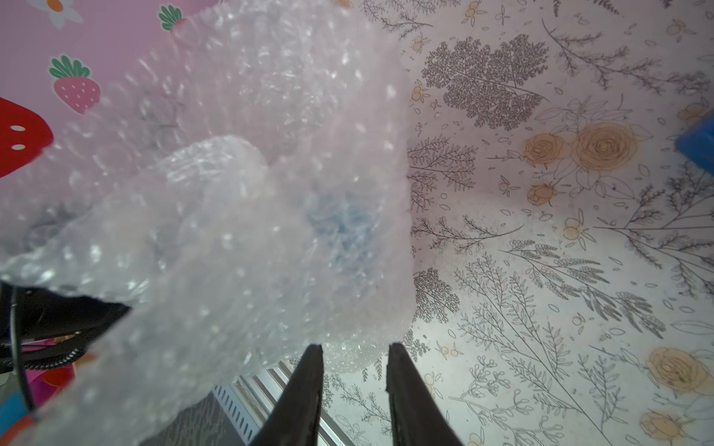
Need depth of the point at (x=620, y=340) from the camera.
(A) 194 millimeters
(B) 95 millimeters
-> (A) 194 millimeters
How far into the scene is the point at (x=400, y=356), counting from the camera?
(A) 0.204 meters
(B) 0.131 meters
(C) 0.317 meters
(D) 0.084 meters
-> (D) 0.084 meters
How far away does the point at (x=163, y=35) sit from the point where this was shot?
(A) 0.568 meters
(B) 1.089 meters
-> (A) 0.568 meters
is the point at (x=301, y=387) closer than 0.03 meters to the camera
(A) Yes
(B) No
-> (B) No
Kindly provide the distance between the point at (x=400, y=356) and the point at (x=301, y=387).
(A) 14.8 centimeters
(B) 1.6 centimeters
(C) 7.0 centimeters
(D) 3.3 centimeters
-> (D) 3.3 centimeters
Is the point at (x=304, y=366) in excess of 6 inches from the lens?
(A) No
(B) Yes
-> (A) No
